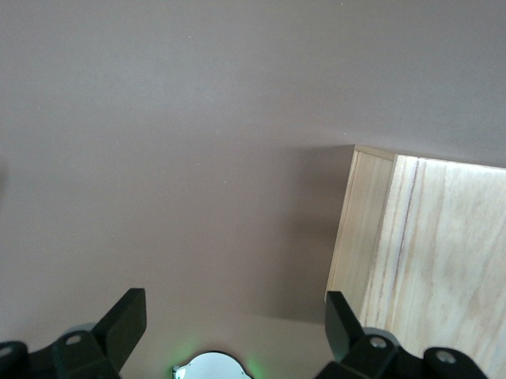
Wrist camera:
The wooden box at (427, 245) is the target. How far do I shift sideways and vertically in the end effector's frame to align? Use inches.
The gripper should go 9.9 in right and 1.4 in down.
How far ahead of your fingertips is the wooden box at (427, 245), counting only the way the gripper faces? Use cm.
About 26.2 cm.
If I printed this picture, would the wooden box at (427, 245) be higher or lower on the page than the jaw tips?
In the picture, the wooden box at (427, 245) appears higher than the jaw tips.
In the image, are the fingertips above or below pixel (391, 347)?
In the image, the fingertips are above pixel (391, 347).
